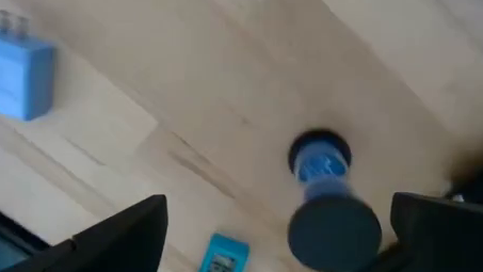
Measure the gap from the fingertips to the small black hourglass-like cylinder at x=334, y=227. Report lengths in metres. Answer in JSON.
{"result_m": 0.070}

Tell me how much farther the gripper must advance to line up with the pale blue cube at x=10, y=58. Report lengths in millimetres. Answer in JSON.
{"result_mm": 143}

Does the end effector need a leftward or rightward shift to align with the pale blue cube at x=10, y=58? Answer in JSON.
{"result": "left"}

